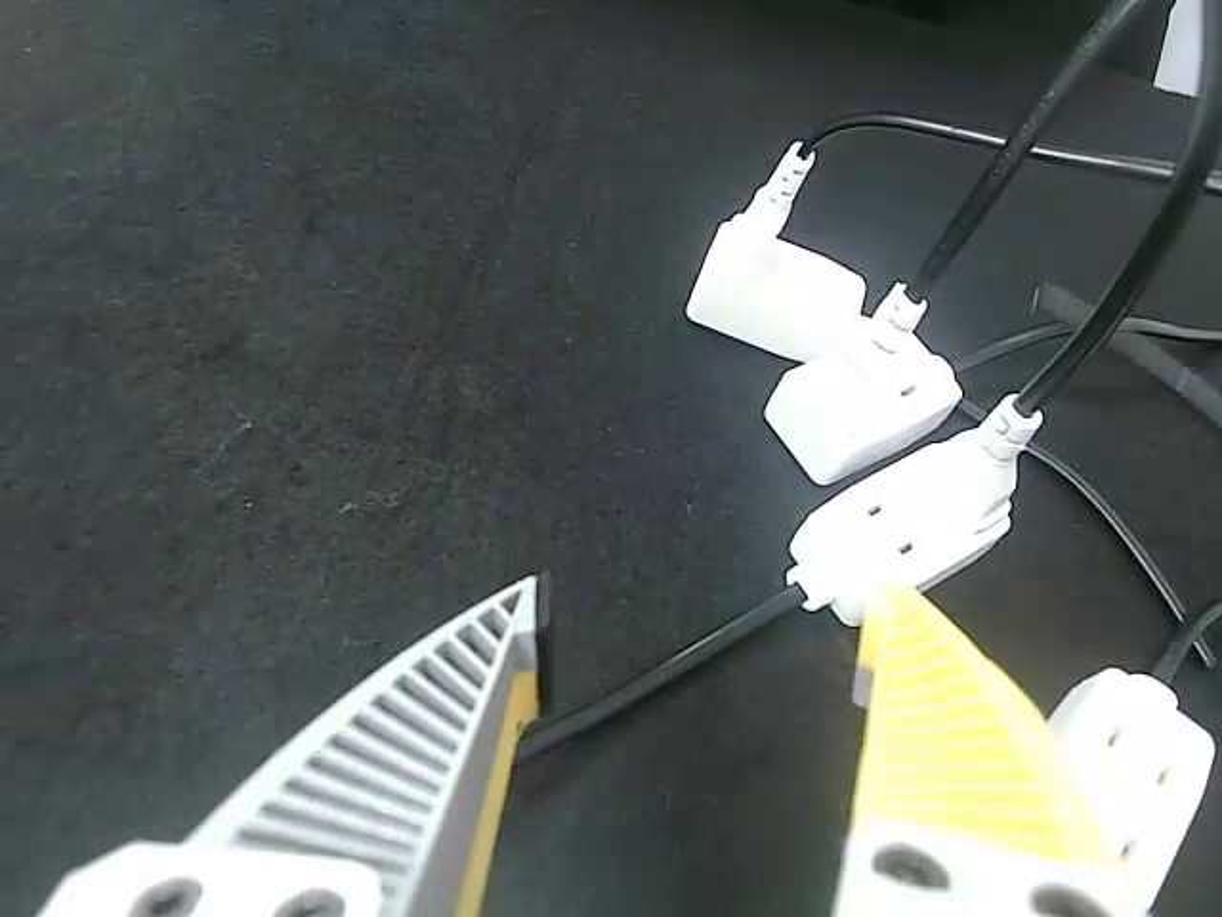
A gripper closing on the white inline socket at (846,409) needs an opening of about 1.3 in.
Comparing how far the white inline socket at (846,409) and the white adapter block at (1138,759) are from the camera, the nearer is the white adapter block.
